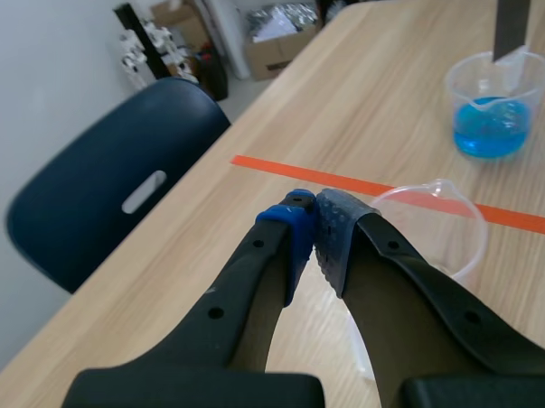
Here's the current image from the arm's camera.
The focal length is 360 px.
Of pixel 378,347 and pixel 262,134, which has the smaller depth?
pixel 378,347
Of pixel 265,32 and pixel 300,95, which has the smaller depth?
pixel 300,95
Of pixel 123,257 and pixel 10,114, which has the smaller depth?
pixel 123,257
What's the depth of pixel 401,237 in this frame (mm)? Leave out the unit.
92
